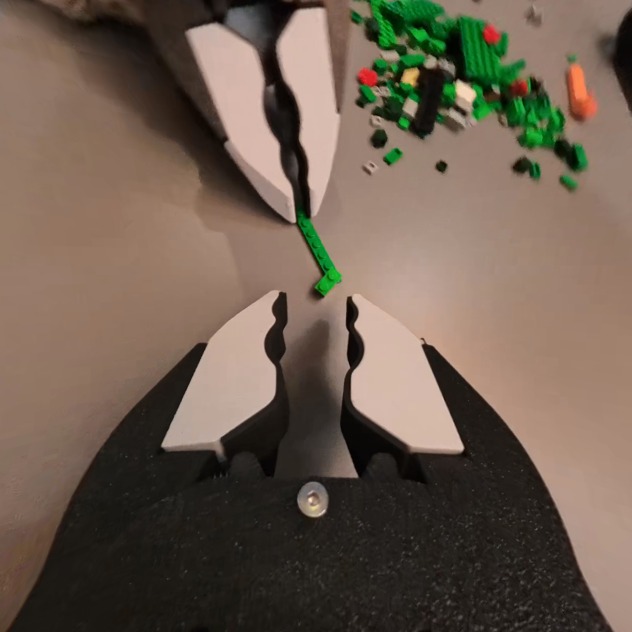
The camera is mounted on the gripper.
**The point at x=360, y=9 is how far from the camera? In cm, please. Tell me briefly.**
The camera sees the point at x=360, y=9 at a depth of 24.7 cm.

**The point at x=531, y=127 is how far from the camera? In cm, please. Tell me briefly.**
The camera sees the point at x=531, y=127 at a depth of 24.8 cm.

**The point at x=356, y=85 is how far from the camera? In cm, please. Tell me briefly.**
The camera sees the point at x=356, y=85 at a depth of 22.0 cm.

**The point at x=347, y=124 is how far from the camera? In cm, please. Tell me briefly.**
The camera sees the point at x=347, y=124 at a depth of 20.6 cm.

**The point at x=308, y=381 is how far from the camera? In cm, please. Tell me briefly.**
The camera sees the point at x=308, y=381 at a depth of 14.9 cm.

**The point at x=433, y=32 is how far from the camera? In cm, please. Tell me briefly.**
The camera sees the point at x=433, y=32 at a depth of 23.9 cm.

